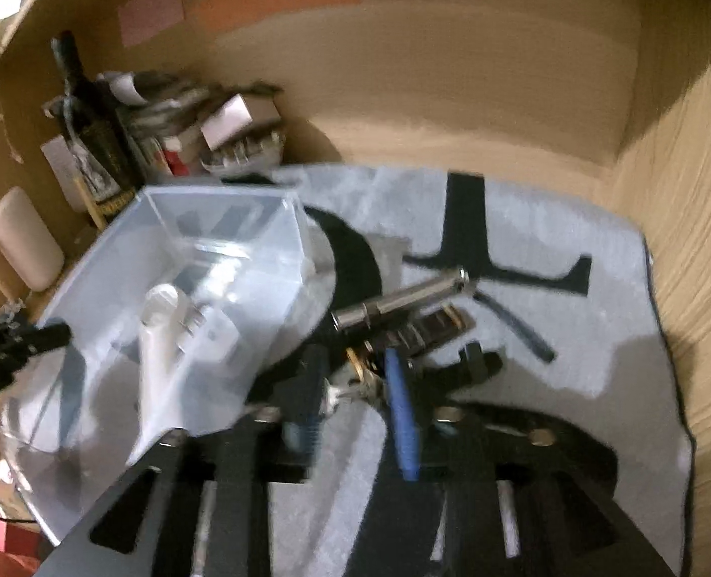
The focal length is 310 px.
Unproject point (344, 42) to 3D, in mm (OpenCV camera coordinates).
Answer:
(-11, -272, 264)

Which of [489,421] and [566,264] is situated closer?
[489,421]

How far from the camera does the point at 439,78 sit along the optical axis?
273 millimetres

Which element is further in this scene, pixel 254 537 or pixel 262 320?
pixel 262 320

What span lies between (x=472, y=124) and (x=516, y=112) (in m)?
0.056

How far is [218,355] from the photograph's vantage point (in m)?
0.161

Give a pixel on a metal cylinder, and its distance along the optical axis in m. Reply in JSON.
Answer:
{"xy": [402, 299], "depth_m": 0.211}

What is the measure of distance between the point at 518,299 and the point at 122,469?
31.9cm

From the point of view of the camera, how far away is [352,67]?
0.287 m

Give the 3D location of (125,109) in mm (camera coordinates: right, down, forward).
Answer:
(-285, -219, 256)

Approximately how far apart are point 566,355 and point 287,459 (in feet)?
0.652

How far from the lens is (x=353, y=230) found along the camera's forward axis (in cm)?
27.4

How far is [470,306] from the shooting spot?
0.704ft

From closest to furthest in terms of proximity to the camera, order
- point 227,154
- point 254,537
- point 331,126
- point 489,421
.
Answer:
point 254,537
point 489,421
point 227,154
point 331,126

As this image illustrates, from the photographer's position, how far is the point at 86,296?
17.9cm

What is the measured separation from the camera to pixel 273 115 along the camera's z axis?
336 millimetres

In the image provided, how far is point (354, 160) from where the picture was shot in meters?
0.380

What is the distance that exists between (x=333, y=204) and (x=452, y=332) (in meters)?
0.174
